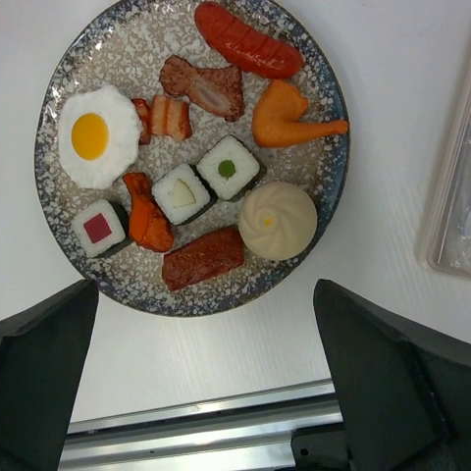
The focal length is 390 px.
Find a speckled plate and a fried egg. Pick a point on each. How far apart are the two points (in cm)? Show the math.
Speckled plate: pixel (123, 48), depth ≈ 33.6 cm
Fried egg: pixel (99, 122), depth ≈ 32.3 cm
Offset in the image plane ≈ 7.1 cm
Depth offset = 33.6 - 32.3 = 1.3 cm
Total distance = √(offset in the image plane² + depth offset²) = √(7.1² + 1.3²) = 7.2 cm
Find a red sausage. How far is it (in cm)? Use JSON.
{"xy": [254, 51], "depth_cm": 28.3}
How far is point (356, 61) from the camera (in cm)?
29.6
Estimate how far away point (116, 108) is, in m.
0.32
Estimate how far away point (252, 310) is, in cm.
32.8
